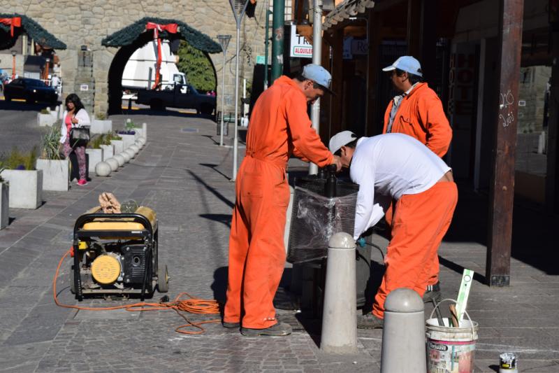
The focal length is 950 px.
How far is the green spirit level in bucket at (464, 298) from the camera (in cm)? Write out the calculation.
Edge pixels: (469, 269), (458, 320)
Actual size ≈ 30.6 cm
Size in pixels = √((469 − 458)² + (320 − 269)²) = 52 px
Depth = focal length × actual size ÷ size in pixels = 950 × 30.6 ÷ 52 = 559.0 cm
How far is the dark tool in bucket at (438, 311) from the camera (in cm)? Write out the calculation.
Edge pixels: (435, 297), (440, 325)
Actual size ≈ 16.4 cm
Size in pixels = √((440 − 435)² + (325 − 297)²) = 28 px
Depth = focal length × actual size ÷ size in pixels = 950 × 16.4 ÷ 28 = 556.4 cm
